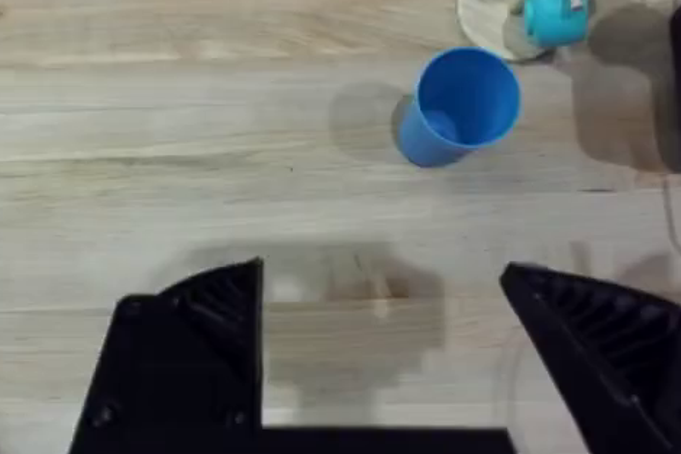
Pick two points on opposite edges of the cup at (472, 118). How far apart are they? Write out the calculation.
Real size ≈ 8.0 cm
Edge pixels: (416, 90), (505, 134)
Apparent size = √((505 − 416)² + (134 − 90)²) = 99 px
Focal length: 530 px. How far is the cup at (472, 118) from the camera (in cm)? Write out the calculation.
Distance = focal length × real size / apparent size = 530 × 8.0 / 99 = 42.8 cm
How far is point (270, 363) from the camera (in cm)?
46.6
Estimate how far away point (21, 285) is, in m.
0.477
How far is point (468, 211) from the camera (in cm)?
47.6
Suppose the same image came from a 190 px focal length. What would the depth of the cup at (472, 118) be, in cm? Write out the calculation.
Distance = focal length × real size / apparent size = 190 × 8.0 / 99 = 15.4 cm
